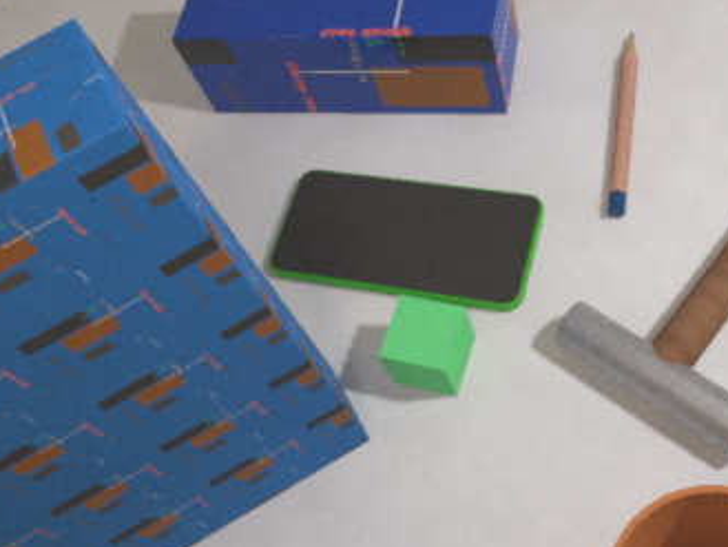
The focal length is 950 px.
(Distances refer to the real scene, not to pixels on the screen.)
The vector from point 231,118 to point 87,512 has a length of 0.308 metres.
Relative to the camera, point 231,118 sits at a depth of 0.657 metres.
Point 585,311 is at a depth of 0.494 metres.
Measured from the camera, the farther of point 87,512 and point 514,204 is point 514,204.
Of point 151,521 and point 445,7, the one sitting further away is point 445,7.
